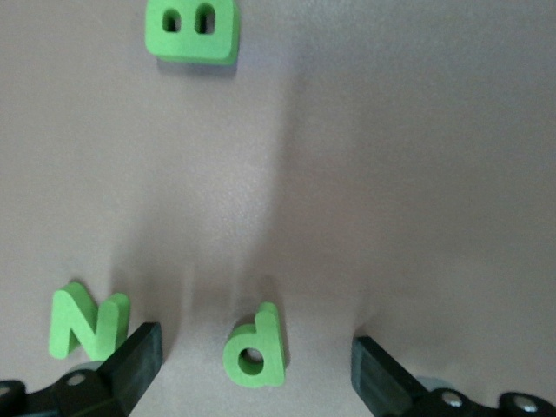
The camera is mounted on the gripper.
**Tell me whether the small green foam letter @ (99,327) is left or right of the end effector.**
Left

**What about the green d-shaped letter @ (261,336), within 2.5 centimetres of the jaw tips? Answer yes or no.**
No

